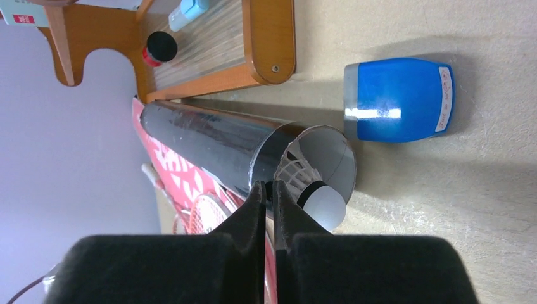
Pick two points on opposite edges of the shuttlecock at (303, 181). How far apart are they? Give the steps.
Actual size ~ 5.0 cm
Endpoints: (283, 157), (339, 223)
Apparent size = sqrt((339 - 283)**2 + (223 - 157)**2) = 87 px
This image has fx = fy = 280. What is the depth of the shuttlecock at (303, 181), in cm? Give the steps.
Distance = focal length * actual size / apparent size = 280 * 5.0 / 87 = 16.1 cm
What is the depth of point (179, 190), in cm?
52.7
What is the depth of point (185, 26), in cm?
37.1
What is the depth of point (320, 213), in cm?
15.1
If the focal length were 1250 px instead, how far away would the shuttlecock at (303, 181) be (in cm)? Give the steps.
Distance = focal length * actual size / apparent size = 1250 * 5.0 / 87 = 71.8 cm
